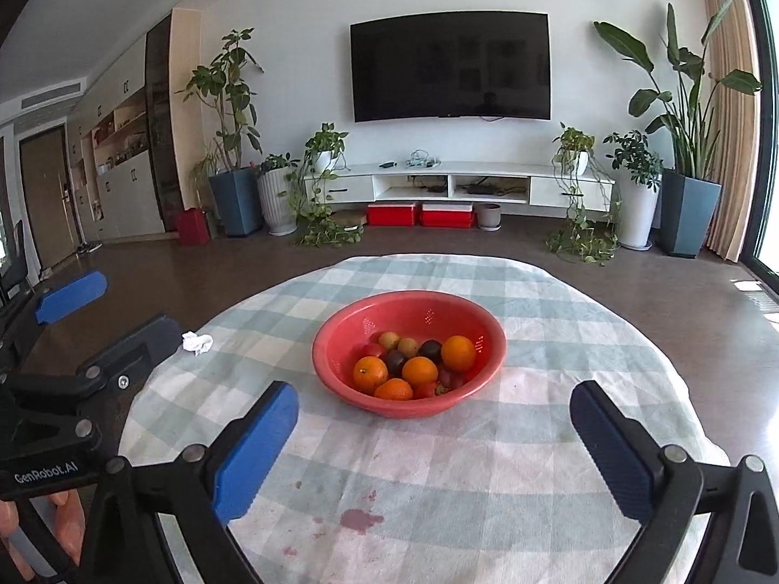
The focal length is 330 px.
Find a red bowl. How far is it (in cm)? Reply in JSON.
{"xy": [421, 317], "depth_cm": 41.3}
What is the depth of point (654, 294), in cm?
140.4
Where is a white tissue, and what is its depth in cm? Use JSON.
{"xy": [196, 344], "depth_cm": 37.3}
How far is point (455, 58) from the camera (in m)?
1.781
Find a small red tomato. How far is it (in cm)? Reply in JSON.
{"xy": [370, 351], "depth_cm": 36.1}
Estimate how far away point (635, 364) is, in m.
0.349
